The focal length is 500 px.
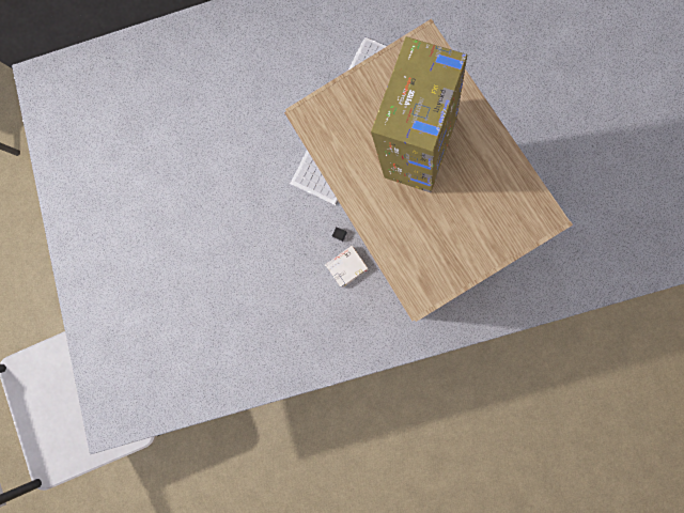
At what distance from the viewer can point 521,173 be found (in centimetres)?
62.6

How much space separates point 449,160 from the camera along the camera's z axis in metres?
0.64

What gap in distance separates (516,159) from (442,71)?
199 millimetres

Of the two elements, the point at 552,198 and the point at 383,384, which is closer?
the point at 552,198

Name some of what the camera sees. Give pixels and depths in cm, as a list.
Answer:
- box (418,112): 48.4 cm

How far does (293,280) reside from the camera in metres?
1.29

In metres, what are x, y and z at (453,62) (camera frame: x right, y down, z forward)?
(0.109, -0.189, 0.484)

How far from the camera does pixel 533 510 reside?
182.1 cm

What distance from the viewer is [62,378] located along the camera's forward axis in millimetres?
1680

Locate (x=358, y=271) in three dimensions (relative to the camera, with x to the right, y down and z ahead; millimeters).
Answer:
(43, 38, 1235)

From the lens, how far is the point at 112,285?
1.36 meters

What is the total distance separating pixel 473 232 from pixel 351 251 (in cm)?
63.3

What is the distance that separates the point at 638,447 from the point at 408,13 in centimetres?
169.9

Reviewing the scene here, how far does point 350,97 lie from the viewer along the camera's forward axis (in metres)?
0.67

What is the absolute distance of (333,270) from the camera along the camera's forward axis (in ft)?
4.08

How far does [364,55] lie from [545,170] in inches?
21.66

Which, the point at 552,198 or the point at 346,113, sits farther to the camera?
the point at 346,113

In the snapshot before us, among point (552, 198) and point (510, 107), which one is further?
point (510, 107)
